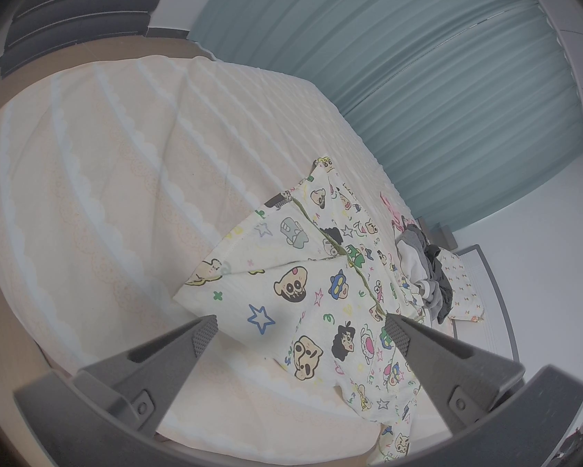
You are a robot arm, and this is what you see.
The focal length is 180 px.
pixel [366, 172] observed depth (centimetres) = 71.2
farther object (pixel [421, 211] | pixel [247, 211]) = pixel [421, 211]
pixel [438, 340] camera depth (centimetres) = 4.8
